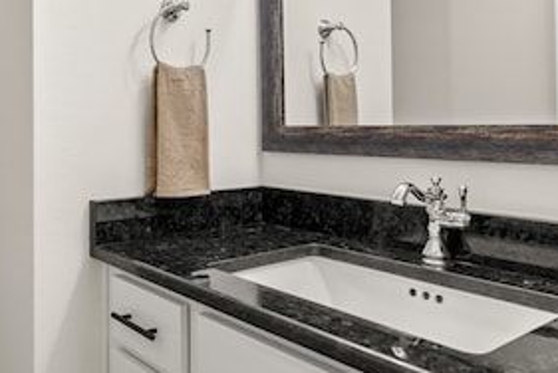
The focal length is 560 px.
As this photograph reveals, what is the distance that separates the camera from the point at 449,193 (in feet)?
4.46

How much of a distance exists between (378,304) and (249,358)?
426 mm

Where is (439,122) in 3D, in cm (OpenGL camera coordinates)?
(34, 15, -136)

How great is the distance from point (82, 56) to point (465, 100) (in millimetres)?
852

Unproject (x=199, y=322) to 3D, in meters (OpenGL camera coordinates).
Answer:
(-0.15, -0.24, -1.03)

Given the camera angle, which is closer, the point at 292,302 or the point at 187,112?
the point at 292,302

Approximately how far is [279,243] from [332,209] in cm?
19

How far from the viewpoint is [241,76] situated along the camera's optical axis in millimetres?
1620

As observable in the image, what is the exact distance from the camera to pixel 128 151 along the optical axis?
4.38 ft

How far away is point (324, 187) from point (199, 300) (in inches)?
25.9

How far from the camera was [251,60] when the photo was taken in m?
1.64

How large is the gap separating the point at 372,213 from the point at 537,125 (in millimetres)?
398

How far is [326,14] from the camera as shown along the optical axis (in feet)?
5.01

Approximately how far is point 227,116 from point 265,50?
225mm

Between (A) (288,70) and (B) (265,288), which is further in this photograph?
(A) (288,70)

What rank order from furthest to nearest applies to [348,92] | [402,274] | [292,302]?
1. [348,92]
2. [402,274]
3. [292,302]

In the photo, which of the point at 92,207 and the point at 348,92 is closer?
the point at 92,207

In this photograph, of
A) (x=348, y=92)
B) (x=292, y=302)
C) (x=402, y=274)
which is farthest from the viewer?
(x=348, y=92)

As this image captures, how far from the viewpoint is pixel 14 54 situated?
1217mm

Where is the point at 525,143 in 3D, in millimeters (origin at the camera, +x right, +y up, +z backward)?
(459, 91, -1237)

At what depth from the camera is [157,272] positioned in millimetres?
1076

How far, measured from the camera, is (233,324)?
98cm

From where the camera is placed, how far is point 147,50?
1.36 meters
